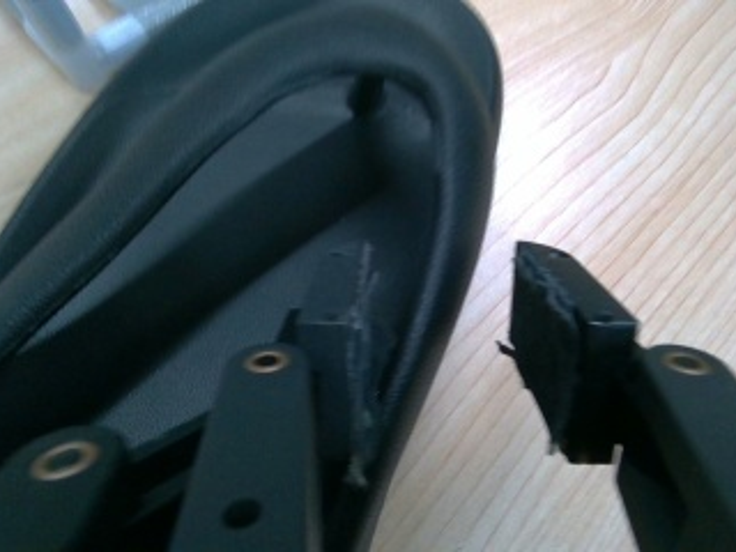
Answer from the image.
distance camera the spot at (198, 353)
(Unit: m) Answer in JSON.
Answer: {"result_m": 0.127}
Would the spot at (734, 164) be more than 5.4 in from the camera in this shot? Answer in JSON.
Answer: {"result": true}
